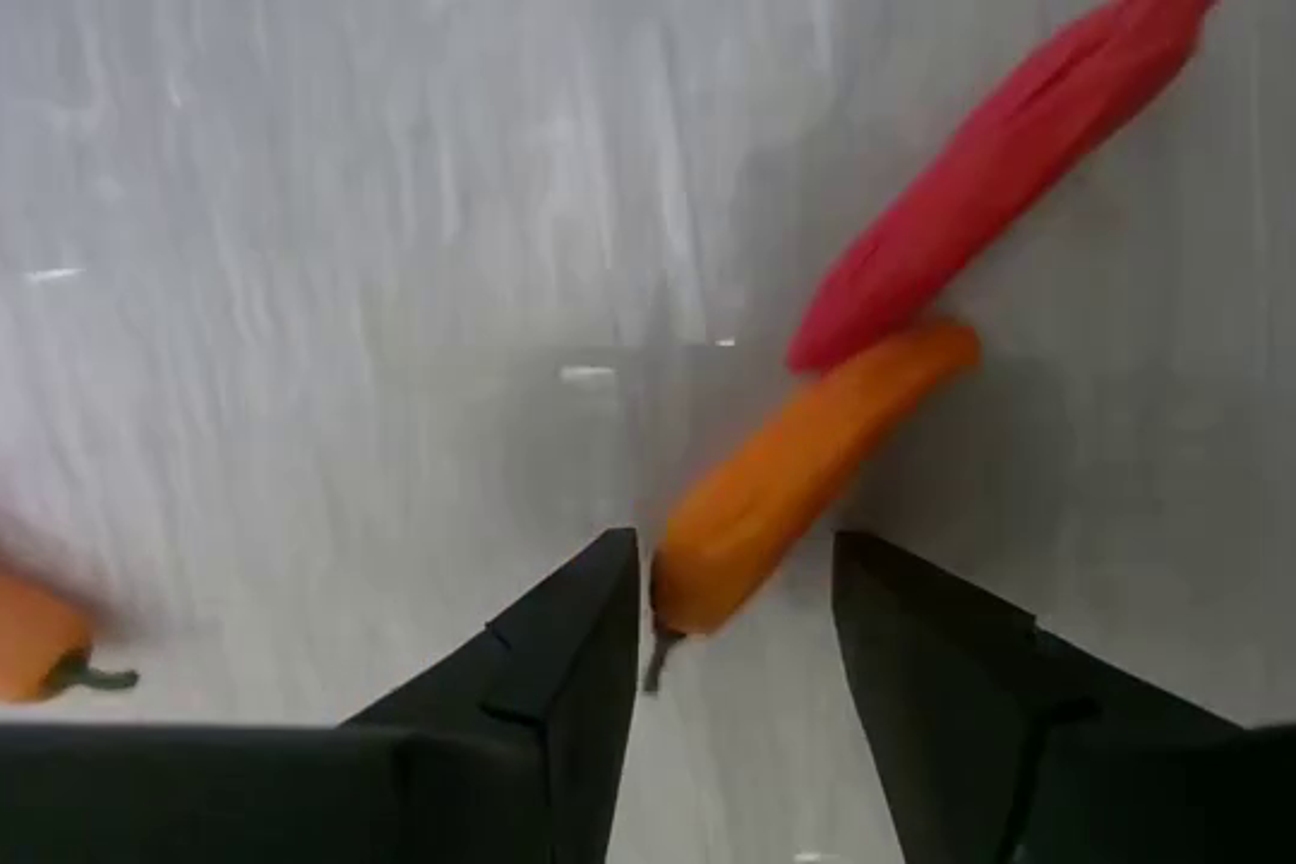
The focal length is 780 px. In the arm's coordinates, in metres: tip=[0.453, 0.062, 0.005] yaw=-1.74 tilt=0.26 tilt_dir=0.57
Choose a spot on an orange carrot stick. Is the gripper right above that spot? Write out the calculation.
Orange carrot stick: pixel (793, 471)
Going straight down, the gripper lands at: (745, 574)
Error right in the image ≈ 0.007 m
Error up in the image ≈ 0.017 m
Image right, in the arm's axes = (cos(yaw), sin(yaw)) = (cos(-1.74), sin(-1.74)) = (-0.168, -0.986)
Image up, in the arm's axes = (-sin(yaw), cos(yaw)) = (0.986, -0.168)
Move = error right × image right + error up × image up = 0.007 × (-0.168, -0.986) + 0.017 × (0.986, -0.168) = (0.016, -0.010) m
Goal = tip + move = (0.453, 0.062) + (0.016, -0.010) = (0.469, 0.052) m
Distance to move = √(0.016² + (-0.010)²) = 0.019 m
Lined up (within 0.02 m)? 0.019 < 0.02, so yes
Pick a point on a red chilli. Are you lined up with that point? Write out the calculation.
Red chilli: pixel (992, 176)
Going straight down, the gripper lands at: (745, 574)
Error right in the image ≈ 0.028 m
Error up in the image ≈ 0.050 m
Image right, in the arm's axes = (cos(yaw), sin(yaw)) = (cos(-1.74), sin(-1.74)) = (-0.168, -0.986)
Image up, in the arm's axes = (-sin(yaw), cos(yaw)) = (0.986, -0.168)
Move = error right × image right + error up × image up = 0.028 × (-0.168, -0.986) + 0.050 × (0.986, -0.168) = (0.045, -0.036) m
Goal = tip + move = (0.453, 0.062) + (0.045, -0.036) = (0.498, 0.026) m
Distance to move = √(0.045² + (-0.036)²) = 0.058 m
Lined up (within 0.02 m)? 0.058 ≥ 0.02, so no
